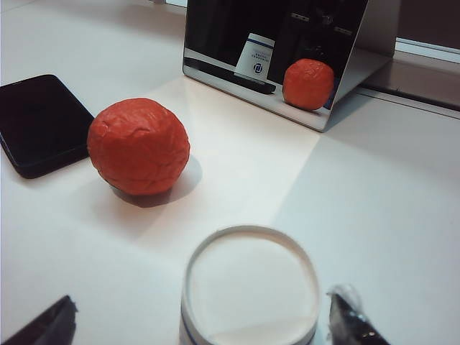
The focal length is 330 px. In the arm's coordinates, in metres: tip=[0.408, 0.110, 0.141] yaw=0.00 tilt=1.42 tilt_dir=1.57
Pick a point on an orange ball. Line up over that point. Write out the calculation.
Orange ball: pixel (138, 140)
Where the gripper would land: (205, 334)
Error right in the picture: about -0.058 m
Error up in the picture: about 0.132 m
Picture right, in the arm's axes = (cos(yaw), sin(yaw)) = (cos(0.00), sin(0.00)) = (1.000, 0.000)
Picture up, in the arm's axes = (-sin(yaw), cos(yaw)) = (0.000, 1.000)
Move = error right * picture right + error up * picture up = -0.058 * (1.000, 0.000) + 0.132 * (0.000, 1.000) = (-0.058, 0.132) m
Goal = tip + move = (0.408, 0.110) + (-0.058, 0.132) = (0.350, 0.242) m
Distance to move = sqrt((-0.058)^2 + 0.132^2) = 0.144 m
Lined up before the move (within 0.02 m)? 0.144 >= 0.02, so no
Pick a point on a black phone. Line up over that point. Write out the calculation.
Black phone: pixel (45, 122)
Where the gripper would land: (205, 334)
Error right in the picture: about -0.176 m
Error up in the picture: about 0.220 m
Picture right, in the arm's axes = (cos(yaw), sin(yaw)) = (cos(0.00), sin(0.00)) = (1.000, 0.000)
Picture up, in the arm's axes = (-sin(yaw), cos(yaw)) = (0.000, 1.000)
Move = error right * picture right + error up * picture up = -0.176 * (1.000, 0.000) + 0.220 * (0.000, 1.000) = (-0.176, 0.220) m
Goal = tip + move = (0.408, 0.110) + (-0.176, 0.220) = (0.232, 0.330) m
Distance to move = sqrt((-0.176)^2 + 0.220^2) = 0.282 m
Lined up before the move (within 0.02 m)? 0.282 >= 0.02, so no
